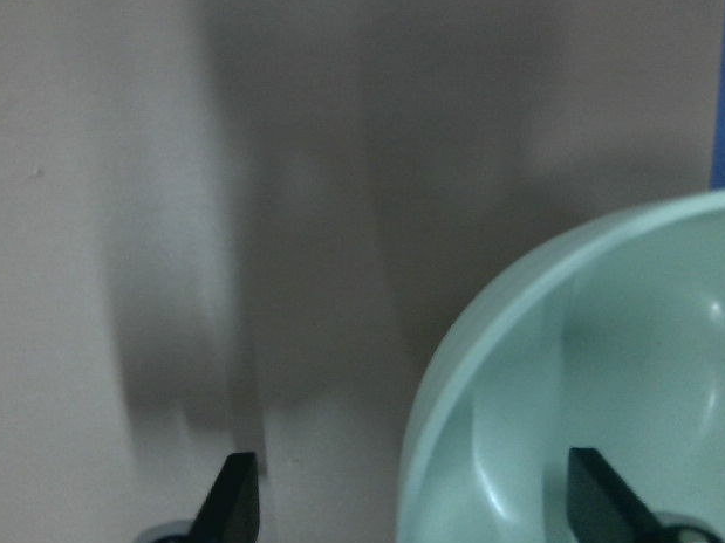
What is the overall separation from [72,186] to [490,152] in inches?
4.19

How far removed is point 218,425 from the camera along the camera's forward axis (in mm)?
152

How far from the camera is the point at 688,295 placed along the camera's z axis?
14.7 centimetres

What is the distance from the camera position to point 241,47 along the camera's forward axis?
0.431ft

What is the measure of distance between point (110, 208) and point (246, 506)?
0.081m

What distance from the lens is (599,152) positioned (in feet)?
0.488

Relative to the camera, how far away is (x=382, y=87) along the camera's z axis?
13.7 centimetres

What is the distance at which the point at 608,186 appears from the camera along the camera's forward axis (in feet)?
0.496

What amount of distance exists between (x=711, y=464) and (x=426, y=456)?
112 mm

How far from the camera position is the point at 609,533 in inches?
4.71

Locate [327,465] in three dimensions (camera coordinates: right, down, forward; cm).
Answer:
(-1.0, 5.6, 15.8)

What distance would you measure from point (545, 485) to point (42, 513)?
0.471ft

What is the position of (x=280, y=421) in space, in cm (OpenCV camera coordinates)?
(-2.3, 4.3, 15.4)

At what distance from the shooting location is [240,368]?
149 mm

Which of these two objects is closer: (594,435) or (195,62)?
(195,62)

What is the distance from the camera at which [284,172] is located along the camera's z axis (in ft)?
0.456

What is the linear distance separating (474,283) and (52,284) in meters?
0.111

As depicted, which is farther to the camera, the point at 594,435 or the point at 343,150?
the point at 594,435

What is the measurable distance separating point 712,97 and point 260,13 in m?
0.124

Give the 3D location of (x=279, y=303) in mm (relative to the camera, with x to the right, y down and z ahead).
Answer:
(-22, 9, 146)
